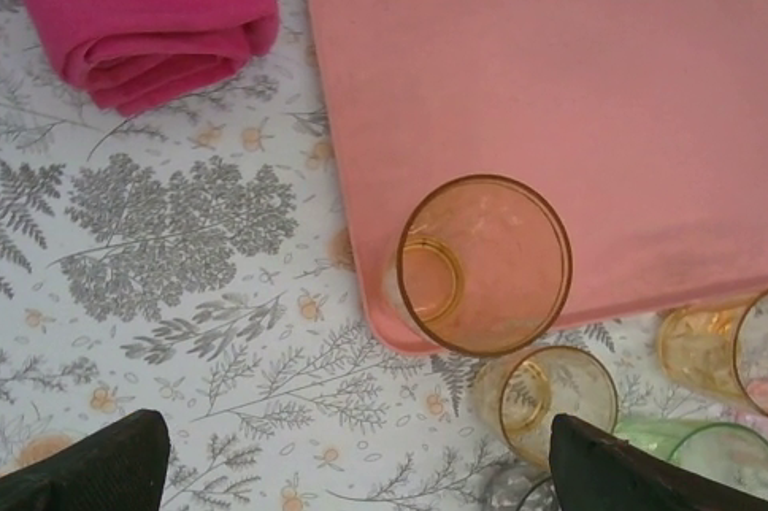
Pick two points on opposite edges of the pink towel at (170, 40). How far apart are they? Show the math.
True size ≈ 13.4 cm
Endpoints: (42, 40), (273, 40)
Size in the image = 273 - 42 = 231 px
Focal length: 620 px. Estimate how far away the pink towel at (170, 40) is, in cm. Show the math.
Distance = focal length × true size / size in the image = 620 × 13.4 / 231 = 36.0 cm
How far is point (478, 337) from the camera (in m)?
0.31
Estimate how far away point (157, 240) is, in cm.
40.1
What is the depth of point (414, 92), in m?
0.42
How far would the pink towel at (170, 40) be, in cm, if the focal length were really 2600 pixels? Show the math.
Distance = focal length × true size / size in the image = 2600 × 13.4 / 231 = 150.8 cm
